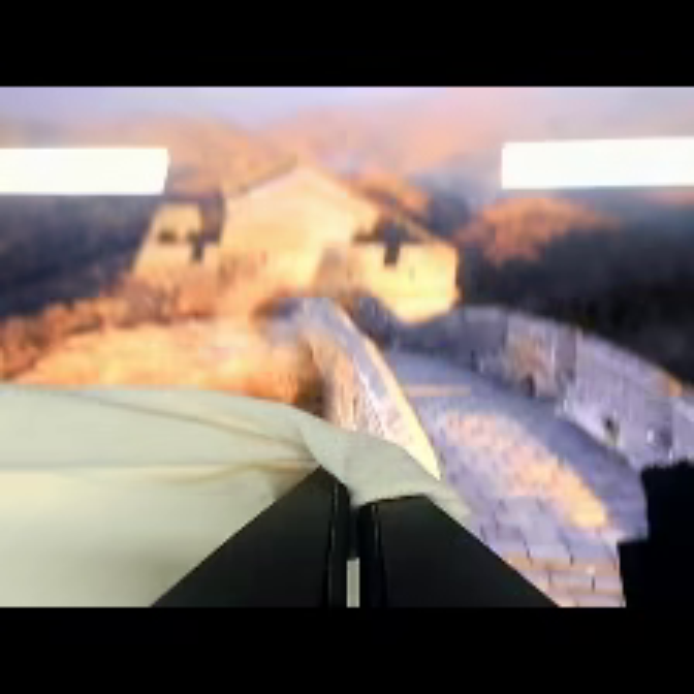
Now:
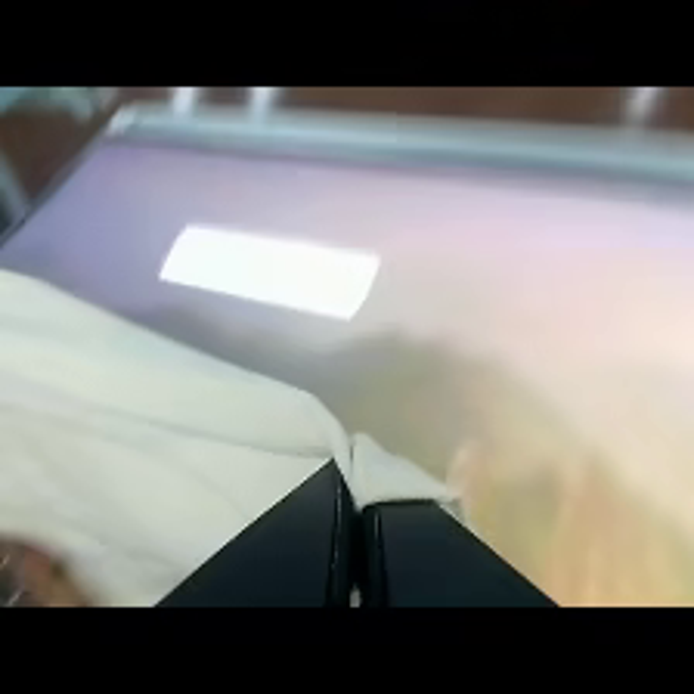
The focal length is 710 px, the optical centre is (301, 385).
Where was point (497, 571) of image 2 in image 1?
on the gripper
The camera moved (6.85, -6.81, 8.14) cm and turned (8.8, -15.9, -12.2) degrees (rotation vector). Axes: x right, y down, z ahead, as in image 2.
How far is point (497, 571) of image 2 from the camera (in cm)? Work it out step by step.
Match in image 1: it moves with the camera, so can't triangulate
Estimated depth ≈ 11.3 cm
